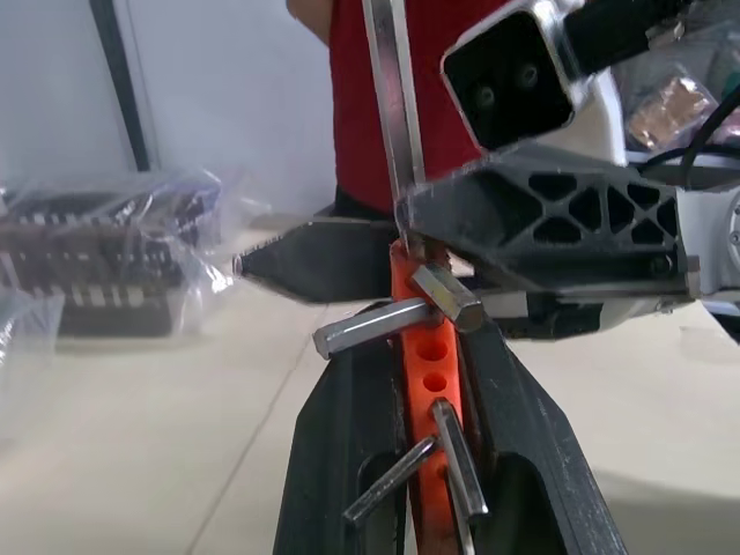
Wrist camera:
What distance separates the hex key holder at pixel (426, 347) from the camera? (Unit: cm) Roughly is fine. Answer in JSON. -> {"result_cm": 7}
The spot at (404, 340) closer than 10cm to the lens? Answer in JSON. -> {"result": true}
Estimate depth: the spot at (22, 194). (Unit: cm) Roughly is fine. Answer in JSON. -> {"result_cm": 47}
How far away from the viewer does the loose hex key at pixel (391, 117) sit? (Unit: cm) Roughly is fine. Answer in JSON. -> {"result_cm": 7}
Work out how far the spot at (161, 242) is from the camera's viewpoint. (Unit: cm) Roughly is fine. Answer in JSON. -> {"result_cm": 40}
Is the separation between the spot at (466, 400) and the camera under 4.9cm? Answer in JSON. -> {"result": false}
